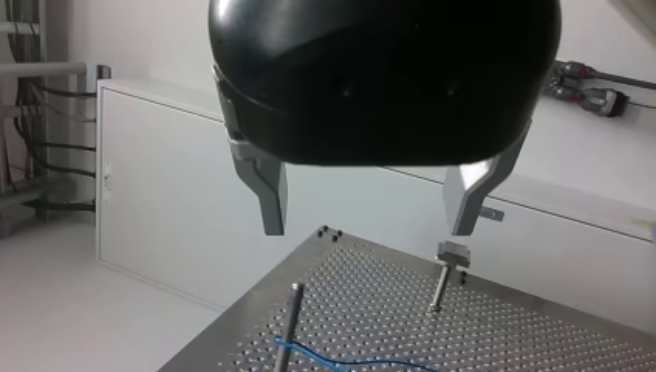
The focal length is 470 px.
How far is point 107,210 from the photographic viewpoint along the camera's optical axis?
1.74 metres

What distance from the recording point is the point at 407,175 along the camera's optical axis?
1310 mm

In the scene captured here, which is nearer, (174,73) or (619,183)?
(619,183)

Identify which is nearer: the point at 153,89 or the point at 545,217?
the point at 545,217

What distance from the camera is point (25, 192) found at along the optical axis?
1894 millimetres

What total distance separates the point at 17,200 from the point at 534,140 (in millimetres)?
1905

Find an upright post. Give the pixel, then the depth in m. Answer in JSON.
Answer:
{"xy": [290, 318], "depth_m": 0.422}

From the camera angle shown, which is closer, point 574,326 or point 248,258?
point 574,326

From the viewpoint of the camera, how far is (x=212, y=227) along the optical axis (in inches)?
62.95

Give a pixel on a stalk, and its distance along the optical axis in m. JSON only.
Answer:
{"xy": [441, 287], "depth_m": 0.711}

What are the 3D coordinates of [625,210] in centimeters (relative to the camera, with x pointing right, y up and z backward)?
(81.1, -2.6, -130.8)

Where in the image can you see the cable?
(348, 361)

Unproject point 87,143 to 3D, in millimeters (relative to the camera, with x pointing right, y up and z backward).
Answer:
(-1014, 236, -1947)

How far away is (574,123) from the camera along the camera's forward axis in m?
1.35

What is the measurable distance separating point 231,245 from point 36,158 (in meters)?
0.98

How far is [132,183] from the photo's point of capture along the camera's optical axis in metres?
1.66

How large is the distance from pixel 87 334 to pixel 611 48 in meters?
1.73

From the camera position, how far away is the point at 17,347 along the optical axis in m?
1.35

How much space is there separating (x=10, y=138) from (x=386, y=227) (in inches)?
61.34

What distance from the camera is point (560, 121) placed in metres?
1.37
